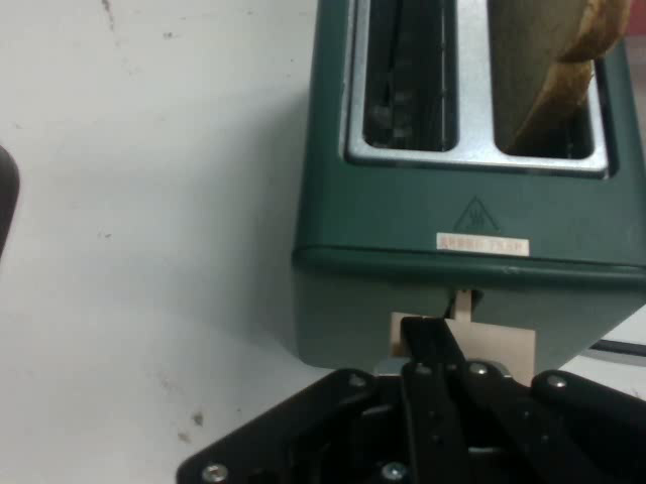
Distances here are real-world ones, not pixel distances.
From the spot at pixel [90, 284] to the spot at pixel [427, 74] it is 23.2 cm.
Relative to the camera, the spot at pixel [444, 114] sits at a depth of 25.1 cm.
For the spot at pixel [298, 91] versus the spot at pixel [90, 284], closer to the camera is the spot at pixel [90, 284].
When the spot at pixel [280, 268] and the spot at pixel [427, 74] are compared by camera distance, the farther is the spot at pixel [280, 268].
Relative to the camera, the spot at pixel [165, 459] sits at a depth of 32.9 cm.
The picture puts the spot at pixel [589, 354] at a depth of 35.4 cm.
